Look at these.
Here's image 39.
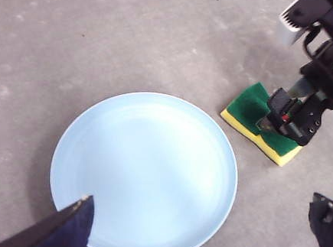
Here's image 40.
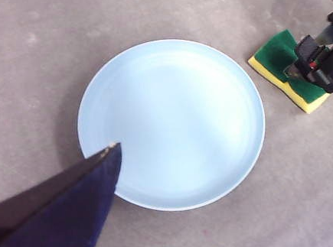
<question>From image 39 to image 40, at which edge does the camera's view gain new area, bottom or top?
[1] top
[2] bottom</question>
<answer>[2]</answer>
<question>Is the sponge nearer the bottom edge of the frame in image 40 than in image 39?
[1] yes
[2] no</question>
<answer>[2]</answer>
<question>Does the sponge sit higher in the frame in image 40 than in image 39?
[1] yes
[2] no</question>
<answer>[1]</answer>
